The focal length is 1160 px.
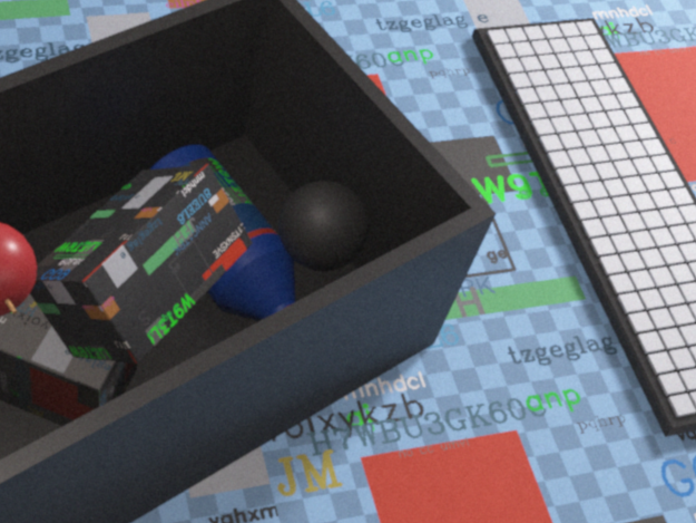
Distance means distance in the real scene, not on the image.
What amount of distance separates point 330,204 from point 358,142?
0.060m

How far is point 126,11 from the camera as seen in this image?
106.3cm

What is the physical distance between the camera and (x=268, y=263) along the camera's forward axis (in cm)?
84.6

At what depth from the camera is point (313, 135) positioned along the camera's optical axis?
0.904 m

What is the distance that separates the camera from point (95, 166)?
893 mm

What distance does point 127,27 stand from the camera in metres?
1.051

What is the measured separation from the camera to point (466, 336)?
92.5 centimetres

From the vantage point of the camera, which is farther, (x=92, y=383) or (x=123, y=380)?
(x=123, y=380)

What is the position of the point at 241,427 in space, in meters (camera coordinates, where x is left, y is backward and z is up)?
(0.072, -0.780, -0.112)

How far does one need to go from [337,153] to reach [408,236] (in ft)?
0.289

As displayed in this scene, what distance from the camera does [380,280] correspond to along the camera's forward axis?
737mm

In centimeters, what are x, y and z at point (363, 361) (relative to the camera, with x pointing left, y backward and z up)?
(-1.1, -83.9, -7.2)

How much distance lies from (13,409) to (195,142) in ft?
0.897

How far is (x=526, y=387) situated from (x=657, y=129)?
0.313 meters

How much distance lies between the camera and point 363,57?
1.084m

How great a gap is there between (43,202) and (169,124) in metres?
0.116

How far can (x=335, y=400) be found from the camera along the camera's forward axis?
86.7 cm

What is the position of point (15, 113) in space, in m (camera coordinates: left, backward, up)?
(0.229, -0.786, 0.102)

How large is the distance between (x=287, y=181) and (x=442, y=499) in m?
0.297
